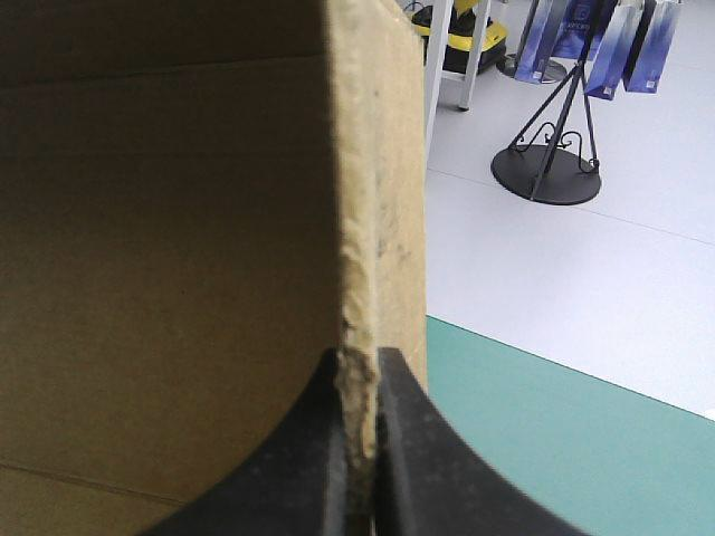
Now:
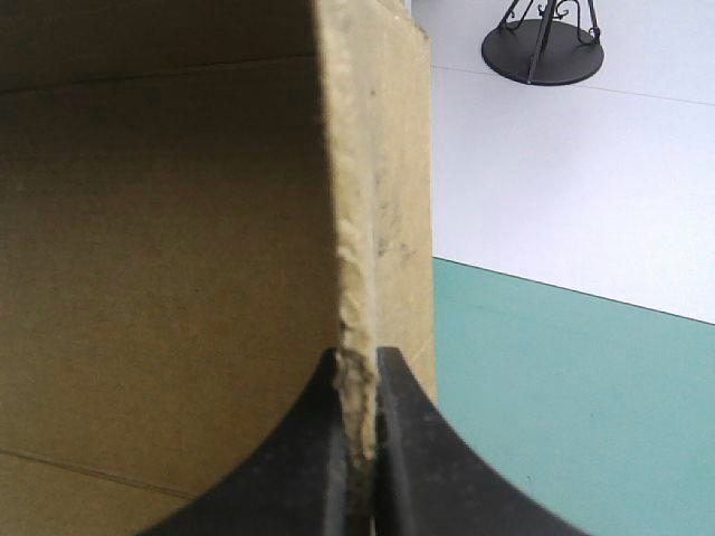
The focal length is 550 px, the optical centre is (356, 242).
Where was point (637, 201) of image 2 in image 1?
[623, 317]
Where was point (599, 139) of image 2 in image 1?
[592, 256]
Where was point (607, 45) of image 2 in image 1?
[604, 176]
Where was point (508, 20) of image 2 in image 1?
[518, 143]
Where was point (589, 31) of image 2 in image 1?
[589, 161]
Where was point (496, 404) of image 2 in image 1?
[481, 439]
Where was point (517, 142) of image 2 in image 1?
[518, 250]
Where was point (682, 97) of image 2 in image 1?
[670, 229]
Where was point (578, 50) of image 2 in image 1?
[578, 177]
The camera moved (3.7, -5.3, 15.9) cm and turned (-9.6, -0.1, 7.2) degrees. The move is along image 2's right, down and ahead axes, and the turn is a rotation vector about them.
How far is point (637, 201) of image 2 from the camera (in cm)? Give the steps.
Same point in image 1: (623, 317)
Lens distortion: small
Corrected for the turn = (623, 317) rotated by (9.6, 0.1, -7.2) degrees = (625, 191)
Parallax in x = 625 - 637 = -12 px
Pixels from centre = 625 - 356 = 269 px
Depth = (focal length * move right - pixels from centre * move ahead) / parallax = (550 * 3.7 - 269 * 15.9) / (-12) = (2035 - 4277.1) / (-12) = -2242.1 / (-12) = 186.8 cm
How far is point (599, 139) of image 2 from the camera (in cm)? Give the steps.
Same point in image 1: (592, 256)
Lens distortion: small
Corrected for the turn = (592, 256) rotated by (9.6, 0.1, -7.2) degrees = (591, 133)
Parallax in x = 591 - 599 = -8 px, too small to triangulate
Estimated depth ~ 204.4 cm
